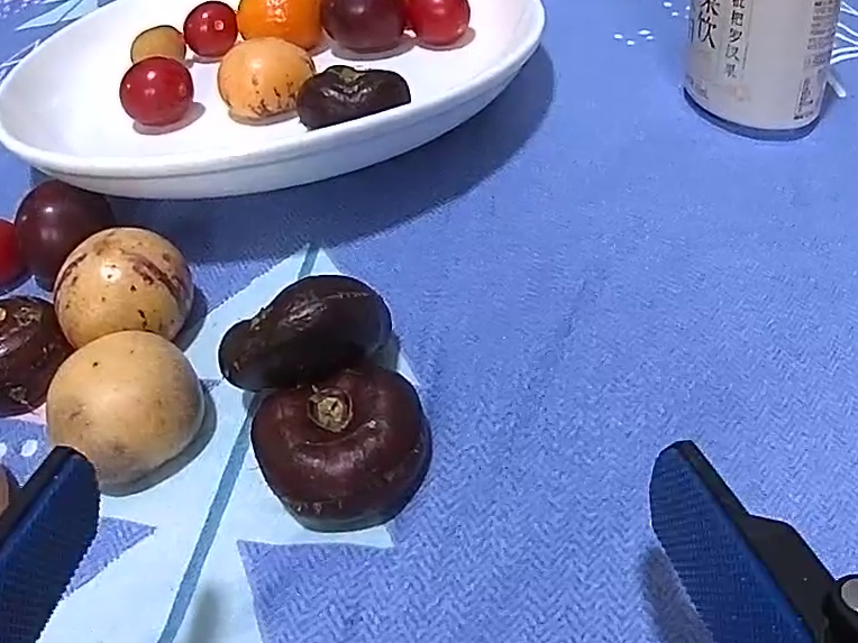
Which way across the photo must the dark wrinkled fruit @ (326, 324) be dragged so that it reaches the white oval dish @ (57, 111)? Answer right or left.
Left.
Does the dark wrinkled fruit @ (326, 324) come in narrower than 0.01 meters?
No.
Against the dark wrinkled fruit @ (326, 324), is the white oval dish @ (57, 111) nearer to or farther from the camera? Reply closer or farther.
Farther.
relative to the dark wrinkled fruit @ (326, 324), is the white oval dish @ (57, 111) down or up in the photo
Up.
